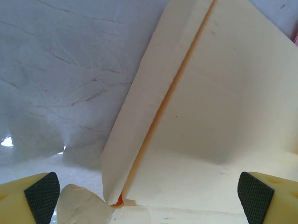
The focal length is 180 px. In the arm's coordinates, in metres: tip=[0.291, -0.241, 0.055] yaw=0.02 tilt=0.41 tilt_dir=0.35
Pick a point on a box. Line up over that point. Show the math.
Box: at (209, 116)
Where the gripper would land: (147, 182)
Offset right in the picture: about 0.035 m
Offset up in the picture: about 0.030 m
Picture right, in the arm's axes = (cos(yaw), sin(yaw)) = (cos(0.02), sin(0.02)) = (1.000, 0.020)
Picture up, in the arm's axes = (-sin(yaw), cos(yaw)) = (-0.020, 1.000)
Move = offset right * picture right + offset up * picture up = 0.035 * (1.000, 0.020) + 0.030 * (-0.020, 1.000) = (0.034, 0.031) m
New position = tip + move = (0.291, -0.241) + (0.034, 0.031) = (0.325, -0.210) m
Length of the move = sqrt(0.034^2 + 0.031^2) = 0.046 m
Lined up before the move (within 0.02 m)? 0.046 >= 0.02, so no
